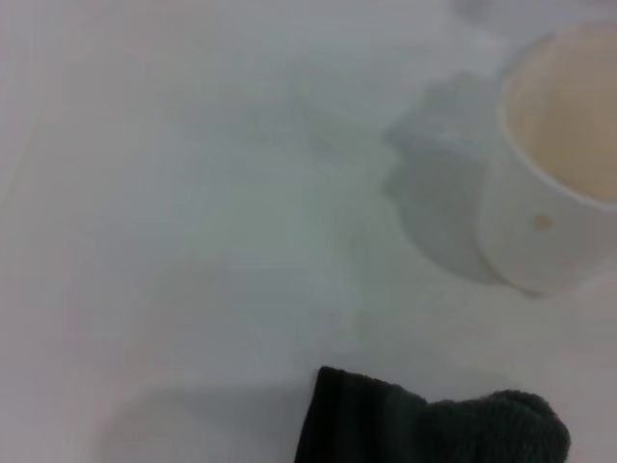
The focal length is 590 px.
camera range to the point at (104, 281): 25 centimetres
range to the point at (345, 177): 27 centimetres
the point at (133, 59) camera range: 30 centimetres
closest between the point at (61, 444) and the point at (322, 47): The point at (61, 444)
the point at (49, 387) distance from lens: 23 centimetres
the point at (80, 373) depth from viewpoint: 23 centimetres
